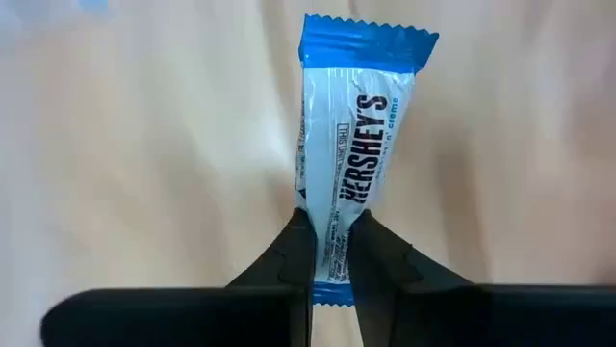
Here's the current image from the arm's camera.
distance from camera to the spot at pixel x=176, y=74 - 16.5 centimeters
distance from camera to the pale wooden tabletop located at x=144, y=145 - 16.9 centimeters
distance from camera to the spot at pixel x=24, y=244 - 18.0 centimeters
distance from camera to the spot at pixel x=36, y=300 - 18.2 centimeters
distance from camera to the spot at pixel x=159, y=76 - 16.6 centimeters
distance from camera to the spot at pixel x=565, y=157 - 15.0 centimeters
